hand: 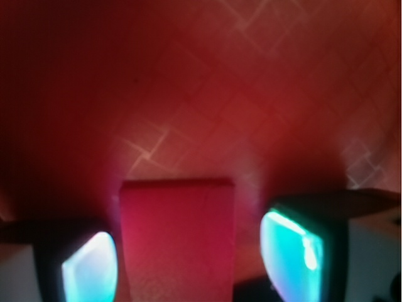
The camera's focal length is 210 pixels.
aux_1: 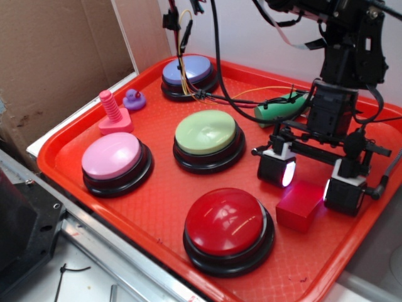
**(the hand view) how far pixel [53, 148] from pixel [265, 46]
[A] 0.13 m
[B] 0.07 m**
[B] 0.07 m

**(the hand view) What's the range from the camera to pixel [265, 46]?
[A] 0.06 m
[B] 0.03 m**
[A] 0.06 m

